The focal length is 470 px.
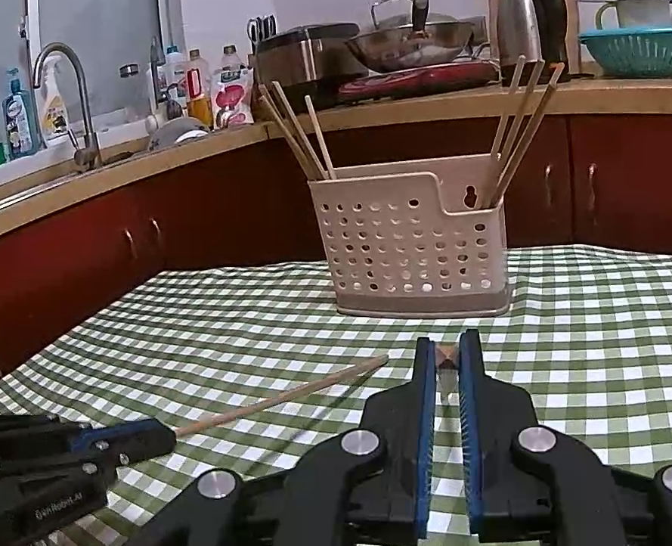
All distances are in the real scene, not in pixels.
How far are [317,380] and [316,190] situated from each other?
0.18m

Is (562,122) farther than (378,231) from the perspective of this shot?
Yes

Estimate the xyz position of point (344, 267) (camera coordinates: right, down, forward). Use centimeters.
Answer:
(0.8, -0.6, 47.5)

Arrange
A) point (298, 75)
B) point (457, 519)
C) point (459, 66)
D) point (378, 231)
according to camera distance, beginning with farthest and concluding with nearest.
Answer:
point (298, 75) > point (459, 66) > point (378, 231) > point (457, 519)

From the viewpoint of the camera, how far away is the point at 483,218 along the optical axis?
15.29 inches

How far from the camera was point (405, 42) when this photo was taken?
933 mm

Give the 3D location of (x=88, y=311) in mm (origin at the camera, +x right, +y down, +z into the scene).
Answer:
(-495, 83, 823)

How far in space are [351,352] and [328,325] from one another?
2.53 inches

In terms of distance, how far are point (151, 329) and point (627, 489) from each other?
1.883 ft

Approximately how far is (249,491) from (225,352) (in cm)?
40.9

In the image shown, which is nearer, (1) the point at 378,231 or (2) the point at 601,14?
(1) the point at 378,231

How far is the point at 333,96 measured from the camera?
115.8 cm

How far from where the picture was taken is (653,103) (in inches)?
19.32

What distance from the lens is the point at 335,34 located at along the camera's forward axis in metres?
1.12

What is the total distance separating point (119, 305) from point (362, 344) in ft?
1.44

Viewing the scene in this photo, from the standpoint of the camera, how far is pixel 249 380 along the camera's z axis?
417 mm

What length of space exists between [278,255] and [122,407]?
0.79 m

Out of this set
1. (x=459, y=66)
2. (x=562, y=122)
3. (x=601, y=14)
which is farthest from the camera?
(x=459, y=66)

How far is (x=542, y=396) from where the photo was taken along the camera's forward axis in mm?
301

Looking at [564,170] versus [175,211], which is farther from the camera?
[175,211]

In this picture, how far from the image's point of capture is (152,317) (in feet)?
1.97

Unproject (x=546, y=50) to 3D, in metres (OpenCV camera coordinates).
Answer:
(0.390, -0.433, 0.754)

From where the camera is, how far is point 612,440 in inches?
9.45
